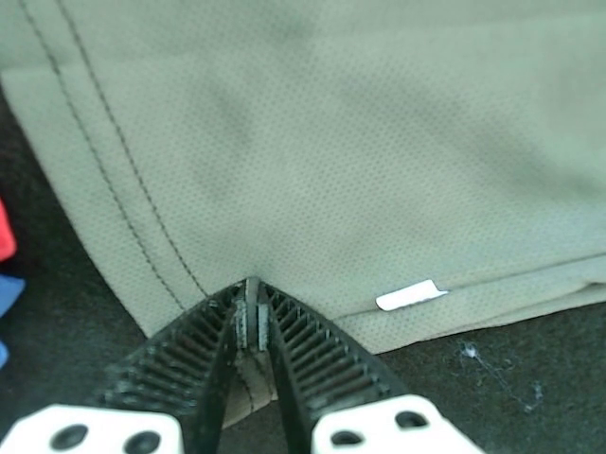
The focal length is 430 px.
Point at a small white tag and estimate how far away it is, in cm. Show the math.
Pixel: (407, 296)
Edge pixels: (378, 306), (436, 287)
Span in the image = sqrt((436 - 378)^2 + (306 - 287)^2) = 61 px
Physical span: about 2.1 cm
Depth = focal length * physical span / span in the image = 430 * 2.1 / 61 = 14.8 cm
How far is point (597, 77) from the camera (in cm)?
14.5
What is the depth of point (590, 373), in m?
0.15
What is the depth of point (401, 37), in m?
0.14
